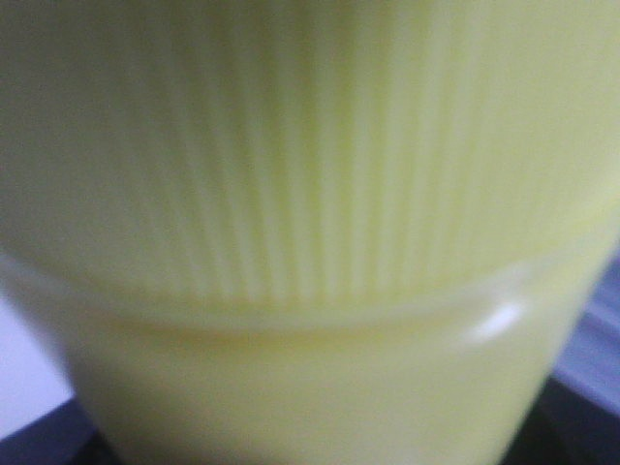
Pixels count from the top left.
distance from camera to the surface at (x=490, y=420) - 7 cm.
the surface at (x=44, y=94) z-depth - 11 cm.
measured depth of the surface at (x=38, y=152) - 13 cm.
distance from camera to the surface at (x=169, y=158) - 12 cm.
